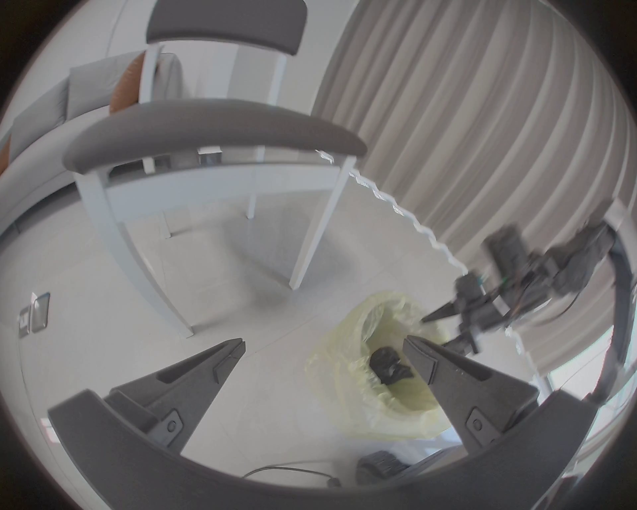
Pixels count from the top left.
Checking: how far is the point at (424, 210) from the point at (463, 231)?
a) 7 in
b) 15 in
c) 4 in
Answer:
b
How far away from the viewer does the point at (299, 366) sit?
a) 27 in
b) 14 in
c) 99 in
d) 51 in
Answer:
b
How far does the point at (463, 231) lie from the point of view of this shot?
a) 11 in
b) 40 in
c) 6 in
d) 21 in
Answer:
b
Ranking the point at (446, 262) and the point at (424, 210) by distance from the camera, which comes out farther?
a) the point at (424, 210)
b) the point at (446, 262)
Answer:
a
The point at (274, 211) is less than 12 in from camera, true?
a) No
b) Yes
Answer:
a
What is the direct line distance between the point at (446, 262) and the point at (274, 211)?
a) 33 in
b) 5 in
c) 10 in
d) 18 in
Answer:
a
